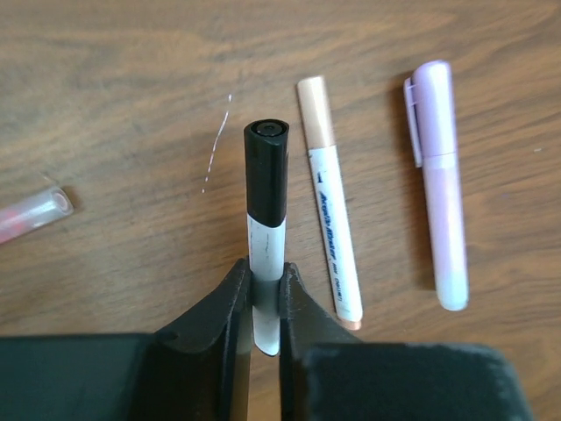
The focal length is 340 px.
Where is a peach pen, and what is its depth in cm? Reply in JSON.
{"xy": [331, 219], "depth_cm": 16.0}
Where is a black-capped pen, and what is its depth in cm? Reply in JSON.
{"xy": [266, 224], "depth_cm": 10.7}
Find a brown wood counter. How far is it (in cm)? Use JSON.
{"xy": [114, 88], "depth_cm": 14.1}
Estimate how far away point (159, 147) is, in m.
0.149
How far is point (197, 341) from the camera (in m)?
0.068
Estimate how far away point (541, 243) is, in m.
0.194
